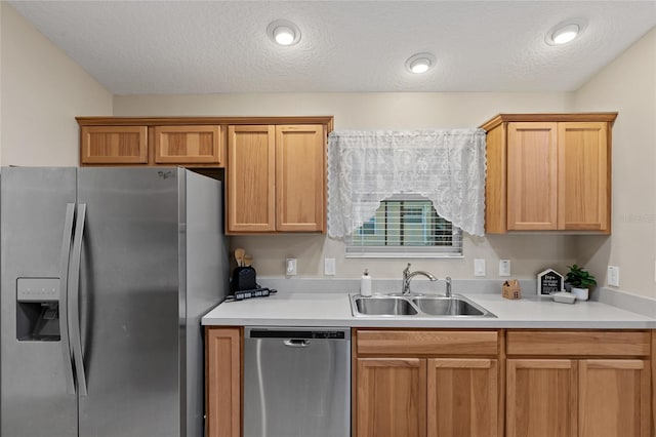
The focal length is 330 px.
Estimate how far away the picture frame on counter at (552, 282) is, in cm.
237.7
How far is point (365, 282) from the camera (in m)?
2.385
